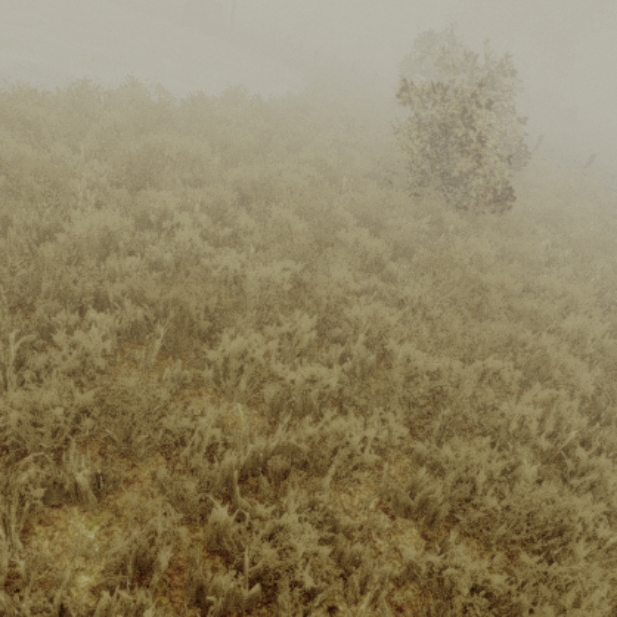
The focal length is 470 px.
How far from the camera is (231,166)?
8.35 m

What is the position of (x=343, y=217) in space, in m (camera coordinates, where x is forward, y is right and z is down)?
(7.70, 0.56, -1.48)

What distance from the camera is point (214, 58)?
25750 mm

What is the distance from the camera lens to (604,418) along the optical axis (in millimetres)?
4643

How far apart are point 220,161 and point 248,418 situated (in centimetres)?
665

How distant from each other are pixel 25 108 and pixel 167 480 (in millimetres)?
7449

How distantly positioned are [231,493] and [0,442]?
4.95 ft

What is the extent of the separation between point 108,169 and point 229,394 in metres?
4.53

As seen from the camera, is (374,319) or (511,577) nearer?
(511,577)

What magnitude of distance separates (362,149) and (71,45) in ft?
43.0

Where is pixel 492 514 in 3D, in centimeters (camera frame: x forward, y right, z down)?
(351, 138, 154)

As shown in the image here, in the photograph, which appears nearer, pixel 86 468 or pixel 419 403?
pixel 86 468

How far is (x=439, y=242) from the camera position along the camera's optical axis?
7.99 m

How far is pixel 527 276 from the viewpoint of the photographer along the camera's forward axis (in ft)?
24.4

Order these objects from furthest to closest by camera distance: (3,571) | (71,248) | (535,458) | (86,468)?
(71,248)
(535,458)
(86,468)
(3,571)

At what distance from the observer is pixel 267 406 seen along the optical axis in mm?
3902

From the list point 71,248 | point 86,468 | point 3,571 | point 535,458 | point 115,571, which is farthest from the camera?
point 71,248

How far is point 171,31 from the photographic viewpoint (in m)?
31.8

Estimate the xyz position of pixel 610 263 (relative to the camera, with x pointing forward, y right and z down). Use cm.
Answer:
(948, 609, -91)

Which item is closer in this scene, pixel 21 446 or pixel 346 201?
pixel 21 446

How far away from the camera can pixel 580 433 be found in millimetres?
4527

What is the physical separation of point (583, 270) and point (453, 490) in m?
6.64
